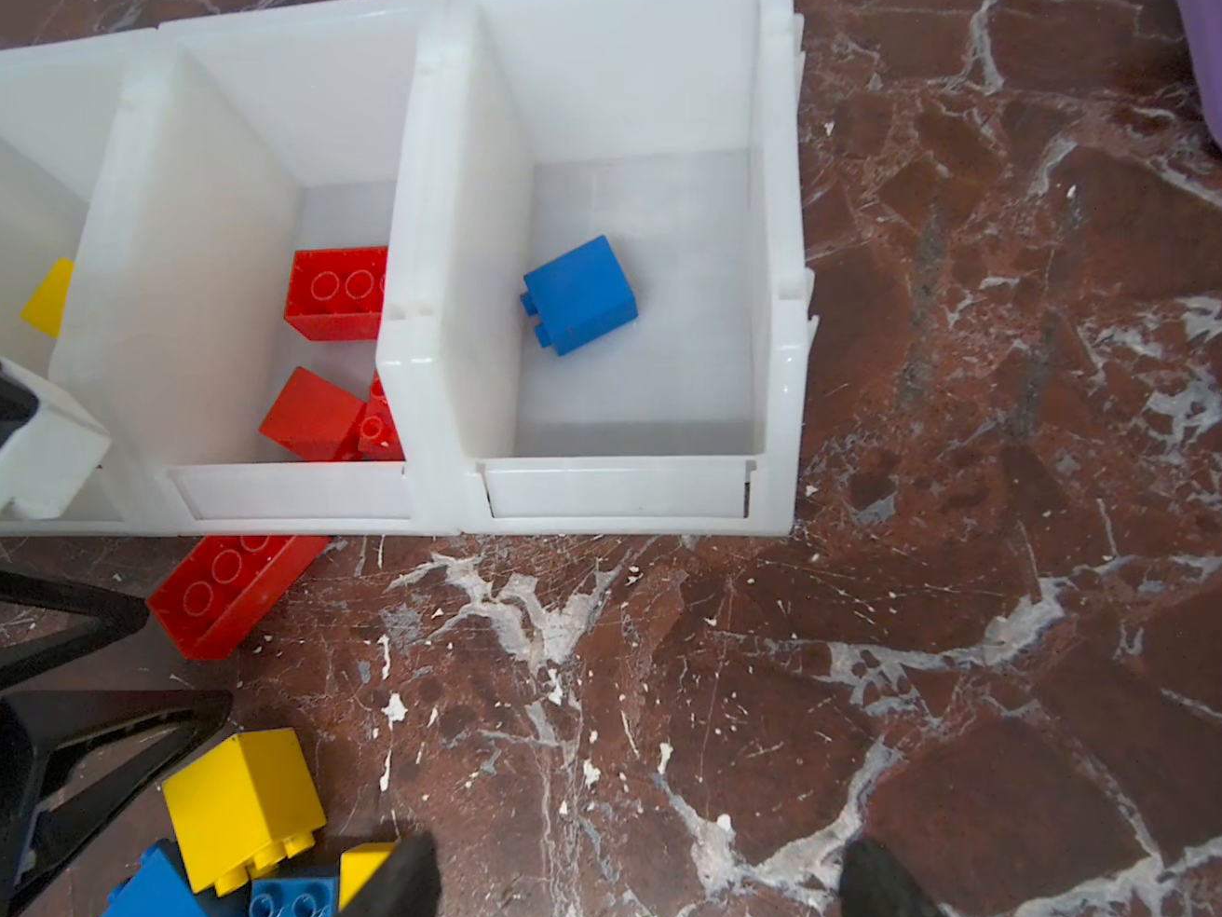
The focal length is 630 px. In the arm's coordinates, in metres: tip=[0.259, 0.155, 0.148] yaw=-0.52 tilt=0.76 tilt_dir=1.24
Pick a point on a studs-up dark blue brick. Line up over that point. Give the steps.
Studs-up dark blue brick: pixel (291, 905)
Where the gripper would land: (705, 767)
Gap right in the picture ≈ -0.143 m
Gap up in the picture ≈ -0.043 m
Picture right, in the arm's axes = (cos(yaw), sin(yaw)) = (cos(-0.52), sin(-0.52)) = (0.868, -0.497)
Picture up, in the arm's axes = (-sin(yaw), cos(yaw)) = (0.497, 0.868)
Move = gap right * picture right + gap up * picture up = -0.143 * (0.868, -0.497) + (-0.043) * (0.497, 0.868) = (-0.145, 0.034) m
New position = tip + move = (0.259, 0.155) + (-0.145, 0.034) = (0.114, 0.189) m
Distance to move = sqrt((-0.145)^2 + 0.034^2) = 0.149 m
Lined up to begin with (within 0.02 m)? 0.149 >= 0.02, so no
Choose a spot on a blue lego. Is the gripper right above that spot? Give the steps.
Blue lego: pixel (582, 299)
Where the gripper would land: (705, 767)
Gap right in the picture ≈ -0.046 m
Gap up in the picture ≈ 0.171 m
Picture right, in the arm's axes = (cos(yaw), sin(yaw)) = (cos(-0.52), sin(-0.52)) = (0.868, -0.497)
Picture up, in the arm's axes = (-sin(yaw), cos(yaw)) = (0.497, 0.868)
Move = gap right * picture right + gap up * picture up = -0.046 * (0.868, -0.497) + 0.171 * (0.497, 0.868) = (0.045, 0.171) m
New position = tip + move = (0.259, 0.155) + (0.045, 0.171) = (0.304, 0.326) m
Distance to move = sqrt(0.045^2 + 0.171^2) = 0.177 m
Lined up (within 0.02 m)? 0.177 >= 0.02, so no
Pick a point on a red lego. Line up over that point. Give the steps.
Red lego: pixel (228, 582)
Where the gripper would land: (705, 767)
Gap right in the picture ≈ -0.186 m
Gap up in the picture ≈ 0.063 m
Picture right, in the arm's axes = (cos(yaw), sin(yaw)) = (cos(-0.52), sin(-0.52)) = (0.868, -0.497)
Picture up, in the arm's axes = (-sin(yaw), cos(yaw)) = (0.497, 0.868)
Move = gap right * picture right + gap up * picture up = -0.186 * (0.868, -0.497) + 0.063 * (0.497, 0.868) = (-0.130, 0.147) m
New position = tip + move = (0.259, 0.155) + (-0.130, 0.147) = (0.129, 0.302) m
Distance to move = sqrt((-0.130)^2 + 0.147^2) = 0.196 m
Lined up to begin with (within 0.02 m)? 0.196 >= 0.02, so no
